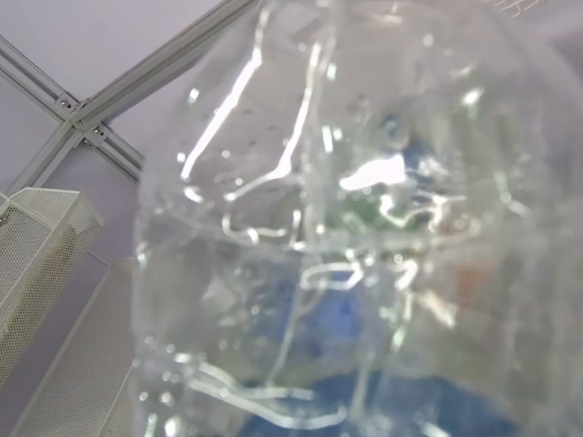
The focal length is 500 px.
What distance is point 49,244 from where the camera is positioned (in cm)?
66.5

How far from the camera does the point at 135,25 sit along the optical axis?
0.68 meters

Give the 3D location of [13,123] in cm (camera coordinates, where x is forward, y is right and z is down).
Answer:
(81.6, -40.8, -13.8)

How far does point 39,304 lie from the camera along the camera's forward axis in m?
0.67

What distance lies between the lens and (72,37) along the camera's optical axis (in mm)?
738

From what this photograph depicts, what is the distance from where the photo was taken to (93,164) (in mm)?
884

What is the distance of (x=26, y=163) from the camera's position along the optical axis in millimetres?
820

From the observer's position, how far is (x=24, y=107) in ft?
2.72

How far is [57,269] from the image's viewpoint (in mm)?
686

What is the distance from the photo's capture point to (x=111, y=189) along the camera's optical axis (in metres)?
0.90
